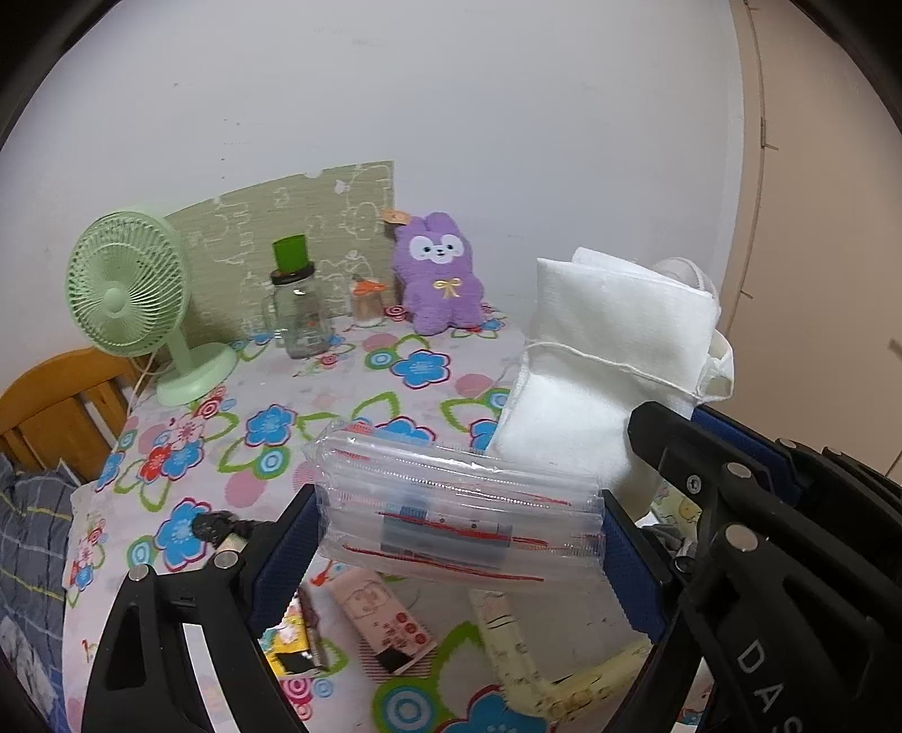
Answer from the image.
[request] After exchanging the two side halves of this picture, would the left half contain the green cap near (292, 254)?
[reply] no
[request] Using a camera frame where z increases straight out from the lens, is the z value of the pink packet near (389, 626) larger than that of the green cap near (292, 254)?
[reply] no
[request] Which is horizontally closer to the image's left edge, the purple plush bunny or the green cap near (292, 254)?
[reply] the green cap
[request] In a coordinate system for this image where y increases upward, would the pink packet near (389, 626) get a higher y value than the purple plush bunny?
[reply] no
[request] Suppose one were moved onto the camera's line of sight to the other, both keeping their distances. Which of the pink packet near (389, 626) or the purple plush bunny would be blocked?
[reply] the purple plush bunny
